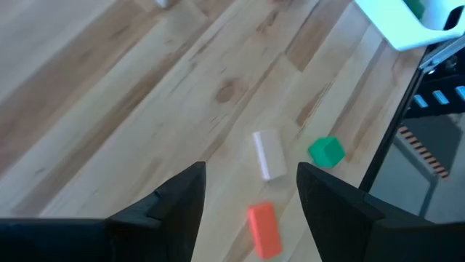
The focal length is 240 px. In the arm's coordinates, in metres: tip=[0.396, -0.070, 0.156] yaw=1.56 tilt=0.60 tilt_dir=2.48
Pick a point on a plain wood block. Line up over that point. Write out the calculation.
Plain wood block: pixel (267, 139)
Spot straight below the gripper: (185, 166)
Error right in the picture ≈ 0.100 m
Error up in the picture ≈ 0.032 m
Picture right, in the arm's axes = (cos(yaw), sin(yaw)) = (cos(1.56), sin(1.56)) = (0.011, 1.000)
Picture up, in the arm's axes = (-sin(yaw), cos(yaw)) = (-1.000, 0.011)
Move = error right × picture right + error up × picture up = 0.100 × (0.011, 1.000) + 0.032 × (-1.000, 0.011) = (-0.031, 0.100) m
New position = tip + move = (0.396, -0.070) + (-0.031, 0.100) = (0.365, 0.030) m
Distance to move = √((-0.031)² + 0.100²) = 0.105 m
Lined up before the move (within 0.02 m)? 0.105 ≥ 0.02, so no
